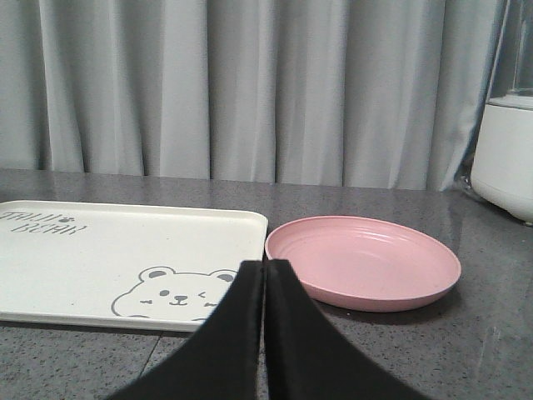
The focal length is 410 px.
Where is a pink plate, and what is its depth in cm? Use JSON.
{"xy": [363, 264], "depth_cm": 45.7}
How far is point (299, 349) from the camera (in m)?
0.07
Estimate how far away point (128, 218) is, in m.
0.57
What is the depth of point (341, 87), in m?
0.74
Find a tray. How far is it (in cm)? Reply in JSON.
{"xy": [146, 267], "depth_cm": 44.2}
